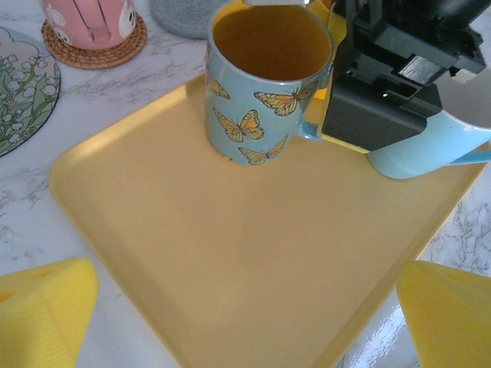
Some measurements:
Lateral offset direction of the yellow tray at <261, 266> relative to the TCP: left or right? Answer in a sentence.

To center on the yellow tray at <261, 266>, the arm must translate right.

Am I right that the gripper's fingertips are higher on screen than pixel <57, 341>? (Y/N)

Y.

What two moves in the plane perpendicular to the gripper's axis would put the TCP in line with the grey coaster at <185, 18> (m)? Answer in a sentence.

The alignment correction needed for the grey coaster at <185, 18> in the gripper's own frame is 0.077 metres to the left and 0.068 metres up.

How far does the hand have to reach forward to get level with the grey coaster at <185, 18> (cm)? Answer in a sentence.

Depth-wise, along the approach, the grey coaster at <185, 18> lies in front of the fingers by 33.5 centimetres.

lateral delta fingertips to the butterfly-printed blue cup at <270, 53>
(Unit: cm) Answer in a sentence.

With respect to the gripper tips, the lateral displacement of the butterfly-printed blue cup at <270, 53> is 1.7 centimetres to the right.

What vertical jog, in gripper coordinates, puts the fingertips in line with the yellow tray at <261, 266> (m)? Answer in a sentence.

In the gripper's frame, the vertical correction needed to align with the yellow tray at <261, 266> is 0.109 metres down.

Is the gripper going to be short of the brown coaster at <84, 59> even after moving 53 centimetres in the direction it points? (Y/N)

N.

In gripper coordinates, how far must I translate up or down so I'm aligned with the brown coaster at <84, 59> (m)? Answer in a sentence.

In the end effector's frame, the vertical correction needed to align with the brown coaster at <84, 59> is 0.032 metres up.

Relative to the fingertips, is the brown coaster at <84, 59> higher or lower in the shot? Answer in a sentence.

In the shot, the brown coaster at <84, 59> appears higher than the fingertips.

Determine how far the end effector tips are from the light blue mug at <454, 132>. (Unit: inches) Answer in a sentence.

The distance from the fingertips to the light blue mug at <454, 132> is 8.0 inches.

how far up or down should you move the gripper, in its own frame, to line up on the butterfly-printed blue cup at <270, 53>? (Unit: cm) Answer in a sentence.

In gripper coordinates, the vertical correction needed to align with the butterfly-printed blue cup at <270, 53> is 4.3 centimetres up.

